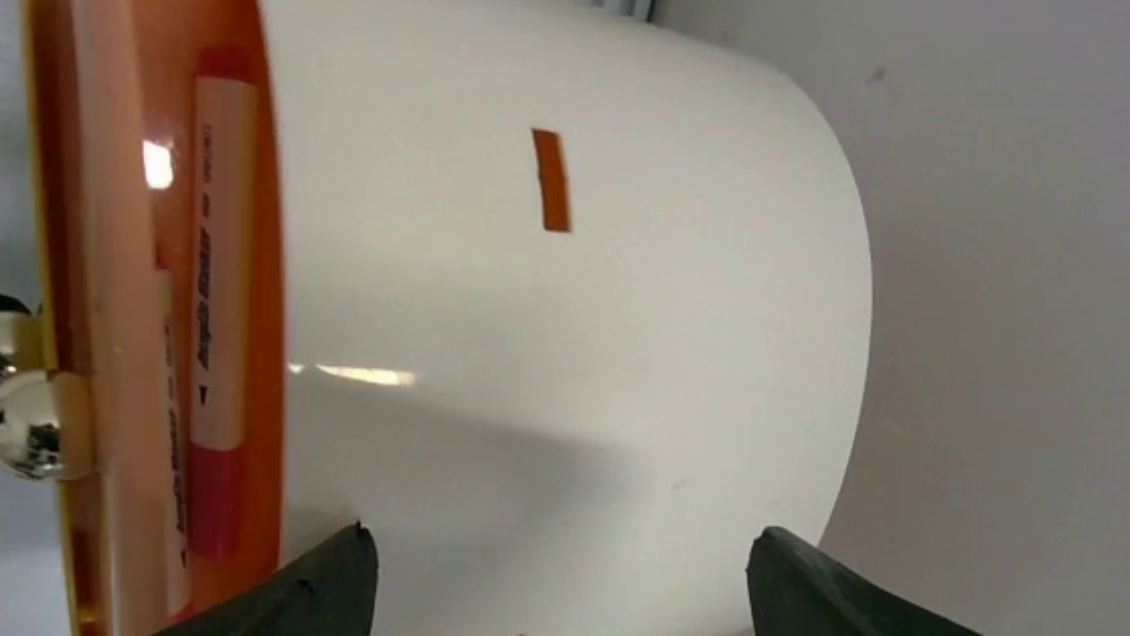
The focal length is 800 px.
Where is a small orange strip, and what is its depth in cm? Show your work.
Position in the image: (553, 187)
Edge pixels: (547, 131), (559, 231)
Apparent size = sqrt((559 - 547)^2 + (231 - 131)^2) = 101 px
True size: about 2.1 cm
Depth = focal length * true size / apparent size = 800 * 2.1 / 101 = 16.6 cm
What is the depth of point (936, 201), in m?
0.317
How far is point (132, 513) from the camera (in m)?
0.150
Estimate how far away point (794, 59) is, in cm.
38.1
